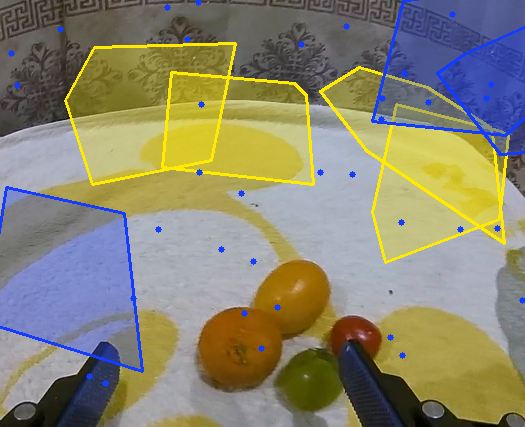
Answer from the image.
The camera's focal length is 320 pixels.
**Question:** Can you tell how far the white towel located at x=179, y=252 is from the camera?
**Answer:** Around 8 inches.

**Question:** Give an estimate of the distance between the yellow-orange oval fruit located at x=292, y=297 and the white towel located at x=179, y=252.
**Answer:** Somewhere around 3 inches.

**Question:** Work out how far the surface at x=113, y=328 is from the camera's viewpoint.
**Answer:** About 6 inches from the camera.

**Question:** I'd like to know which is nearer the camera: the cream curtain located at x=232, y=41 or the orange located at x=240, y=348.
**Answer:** I'd say the orange.

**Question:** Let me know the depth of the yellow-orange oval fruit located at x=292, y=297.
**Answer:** The camera is 6 inches from the yellow-orange oval fruit located at x=292, y=297.

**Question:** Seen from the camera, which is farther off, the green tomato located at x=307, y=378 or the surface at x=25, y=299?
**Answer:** The surface at x=25, y=299 is more distant.

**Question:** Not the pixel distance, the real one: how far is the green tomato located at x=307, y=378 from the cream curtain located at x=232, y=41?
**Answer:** approx 16 inches

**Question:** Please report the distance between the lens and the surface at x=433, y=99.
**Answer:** Roughly 19 inches from the viewpoint.

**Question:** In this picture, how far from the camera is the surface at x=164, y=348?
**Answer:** Approximately 6 inches.

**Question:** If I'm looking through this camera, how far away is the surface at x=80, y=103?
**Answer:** Maybe 15 inches.

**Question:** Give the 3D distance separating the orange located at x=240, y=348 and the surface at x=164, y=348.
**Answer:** About 2 inches, straight-line.

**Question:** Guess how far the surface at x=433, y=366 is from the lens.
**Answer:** It's 6 inches away.

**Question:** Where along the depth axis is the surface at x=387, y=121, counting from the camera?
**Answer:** Close to 15 inches.

